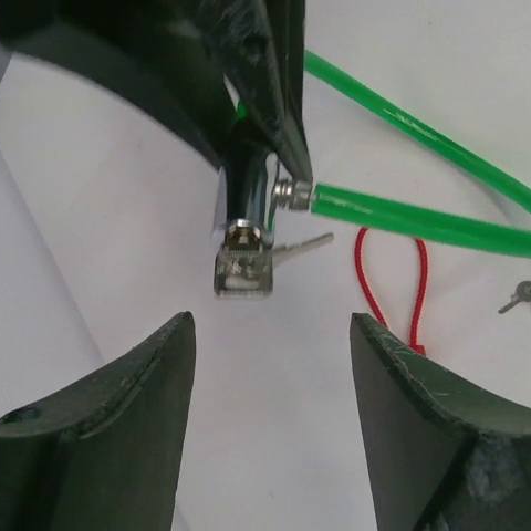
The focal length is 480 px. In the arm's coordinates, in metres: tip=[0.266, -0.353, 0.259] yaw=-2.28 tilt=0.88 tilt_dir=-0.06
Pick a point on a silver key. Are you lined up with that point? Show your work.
Silver key: at (528, 290)
Spot straight below the gripper: (478, 230)
Gap right in the picture ≈ 0.037 m
Gap up in the picture ≈ -0.038 m
Picture right, in the arm's axes = (cos(yaw), sin(yaw)) = (cos(-2.28), sin(-2.28)) = (-0.651, -0.759)
Picture up, in the arm's axes = (-sin(yaw), cos(yaw)) = (0.759, -0.651)
Move = gap right × picture right + gap up × picture up = 0.037 × (-0.651, -0.759) + (-0.038) × (0.759, -0.651) = (-0.053, -0.003) m
New position = tip + move = (0.266, -0.353) + (-0.053, -0.003) = (0.213, -0.356) m
Length of the move = √((-0.053)² + (-0.003)²) = 0.053 m
Lined up (within 0.02 m)? 0.053 ≥ 0.02, so no
